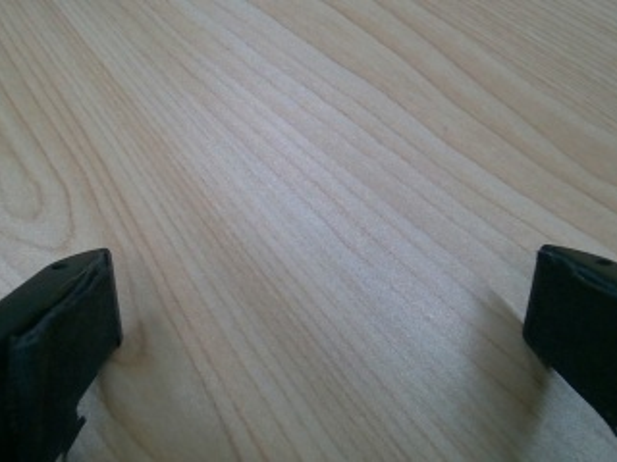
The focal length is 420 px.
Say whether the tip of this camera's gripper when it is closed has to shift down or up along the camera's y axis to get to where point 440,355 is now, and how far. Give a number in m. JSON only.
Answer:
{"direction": "down", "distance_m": 0.021}

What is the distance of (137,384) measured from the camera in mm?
88

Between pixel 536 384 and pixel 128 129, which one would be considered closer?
pixel 536 384

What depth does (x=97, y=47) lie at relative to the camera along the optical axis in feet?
0.44

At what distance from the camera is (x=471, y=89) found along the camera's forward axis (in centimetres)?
13.3

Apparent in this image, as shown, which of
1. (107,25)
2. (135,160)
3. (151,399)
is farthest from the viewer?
(107,25)

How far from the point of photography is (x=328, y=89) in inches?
5.14

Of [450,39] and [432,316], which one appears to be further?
[450,39]

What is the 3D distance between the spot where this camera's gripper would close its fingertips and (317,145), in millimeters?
32

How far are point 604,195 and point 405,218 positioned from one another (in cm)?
5.5

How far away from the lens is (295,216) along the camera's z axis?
0.11 metres

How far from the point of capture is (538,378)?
0.09 meters

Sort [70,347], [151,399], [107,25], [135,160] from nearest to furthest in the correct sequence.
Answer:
[70,347]
[151,399]
[135,160]
[107,25]

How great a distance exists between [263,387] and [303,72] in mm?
96

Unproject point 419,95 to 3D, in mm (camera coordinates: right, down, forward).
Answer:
(34, -42, 131)

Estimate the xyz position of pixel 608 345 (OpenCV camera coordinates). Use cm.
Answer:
(4.7, 1.8, 6.9)

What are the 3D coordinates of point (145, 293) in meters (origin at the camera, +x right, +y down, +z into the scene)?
(-0.039, 0.015, 0.097)

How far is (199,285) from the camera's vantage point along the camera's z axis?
9.9 cm

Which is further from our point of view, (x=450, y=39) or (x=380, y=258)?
(x=450, y=39)

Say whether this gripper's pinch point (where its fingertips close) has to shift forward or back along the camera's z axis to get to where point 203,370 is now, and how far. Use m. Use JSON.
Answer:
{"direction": "back", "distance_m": 0.023}

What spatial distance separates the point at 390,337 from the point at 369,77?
82 millimetres

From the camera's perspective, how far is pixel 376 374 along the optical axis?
0.303ft

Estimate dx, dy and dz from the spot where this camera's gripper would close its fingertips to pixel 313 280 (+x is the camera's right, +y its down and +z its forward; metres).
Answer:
(-0.001, 0.005, -0.011)

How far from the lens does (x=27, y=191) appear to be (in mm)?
108

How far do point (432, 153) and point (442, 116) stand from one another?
15 mm

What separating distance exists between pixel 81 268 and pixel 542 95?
0.14 meters
